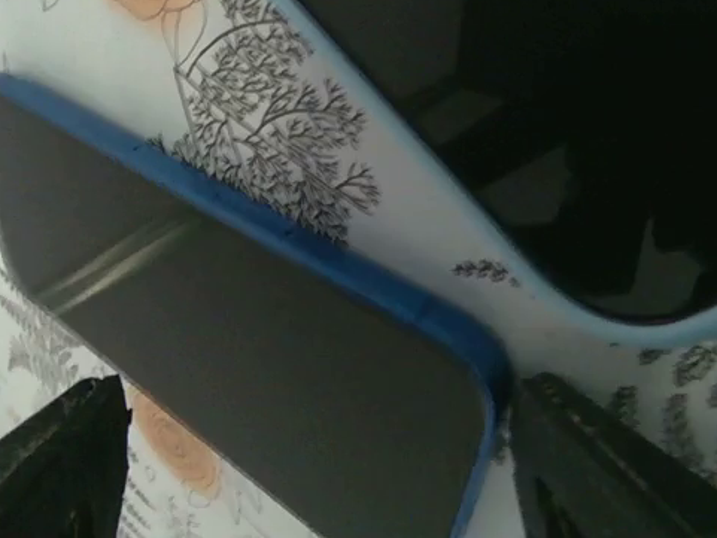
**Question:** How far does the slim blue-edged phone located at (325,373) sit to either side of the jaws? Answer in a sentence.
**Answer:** My estimate is 0.1 cm right.

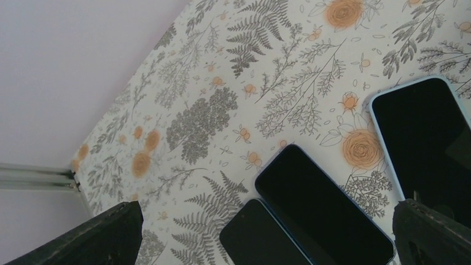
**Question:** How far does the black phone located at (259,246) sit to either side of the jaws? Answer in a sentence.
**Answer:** My estimate is 0.6 cm left.

